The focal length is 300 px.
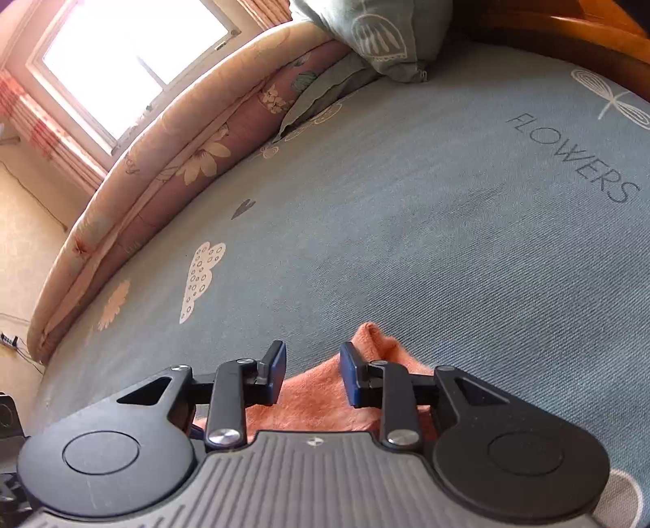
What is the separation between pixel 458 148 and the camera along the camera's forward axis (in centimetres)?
21.6

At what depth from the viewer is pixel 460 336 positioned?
0.136 meters

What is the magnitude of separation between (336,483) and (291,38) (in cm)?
64.3

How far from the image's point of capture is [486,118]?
216mm

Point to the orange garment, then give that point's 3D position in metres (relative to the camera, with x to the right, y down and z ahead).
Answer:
(320, 398), at (0.003, 0.058, 0.139)

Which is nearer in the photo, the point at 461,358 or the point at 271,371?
the point at 271,371

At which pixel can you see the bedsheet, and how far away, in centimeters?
(406,227), 20.0 centimeters

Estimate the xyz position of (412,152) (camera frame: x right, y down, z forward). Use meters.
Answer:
(0.089, -0.115, 0.248)

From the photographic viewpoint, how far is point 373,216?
8.94 inches

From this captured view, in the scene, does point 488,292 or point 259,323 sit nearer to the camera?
point 488,292

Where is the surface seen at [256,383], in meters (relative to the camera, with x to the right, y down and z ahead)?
(-0.019, 0.034, 0.093)

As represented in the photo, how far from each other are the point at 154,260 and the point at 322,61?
511 millimetres

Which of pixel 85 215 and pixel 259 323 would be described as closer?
pixel 259 323

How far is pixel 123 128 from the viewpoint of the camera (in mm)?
1875

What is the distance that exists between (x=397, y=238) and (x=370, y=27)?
13.39 inches

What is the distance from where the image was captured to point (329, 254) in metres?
0.232

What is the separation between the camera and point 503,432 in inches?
2.05

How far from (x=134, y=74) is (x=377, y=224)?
2.487 m

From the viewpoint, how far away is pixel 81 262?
717mm
